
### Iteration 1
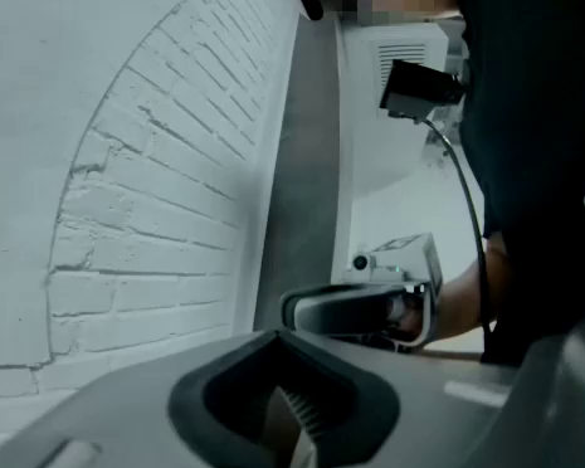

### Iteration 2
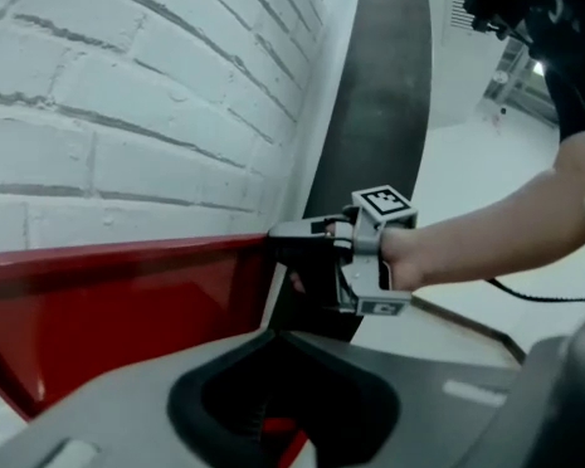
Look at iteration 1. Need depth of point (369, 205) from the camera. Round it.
approximately 3.23 metres

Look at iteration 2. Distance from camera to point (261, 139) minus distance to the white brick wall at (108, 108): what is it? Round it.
approximately 0.18 metres

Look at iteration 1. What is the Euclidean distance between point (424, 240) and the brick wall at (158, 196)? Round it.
approximately 0.38 metres

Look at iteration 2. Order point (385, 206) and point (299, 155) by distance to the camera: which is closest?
point (385, 206)

